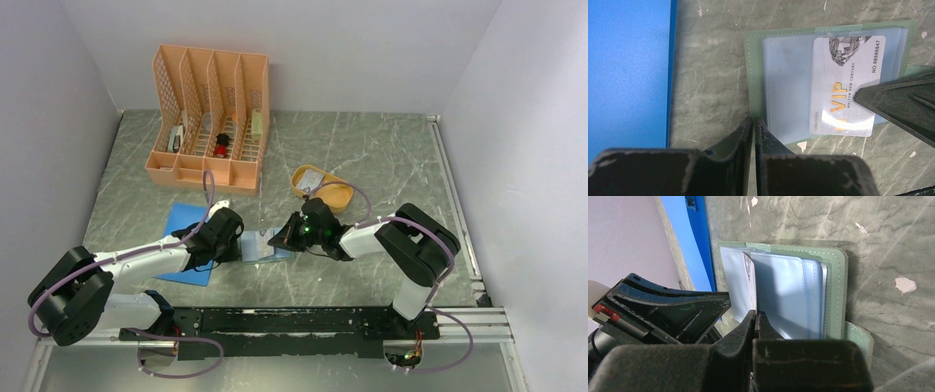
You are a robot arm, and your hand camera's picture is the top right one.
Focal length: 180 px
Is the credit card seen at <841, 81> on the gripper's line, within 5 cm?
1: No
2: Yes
1
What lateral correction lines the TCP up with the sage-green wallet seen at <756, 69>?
right 0.2 cm
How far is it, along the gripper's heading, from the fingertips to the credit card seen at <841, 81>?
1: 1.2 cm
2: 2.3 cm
2
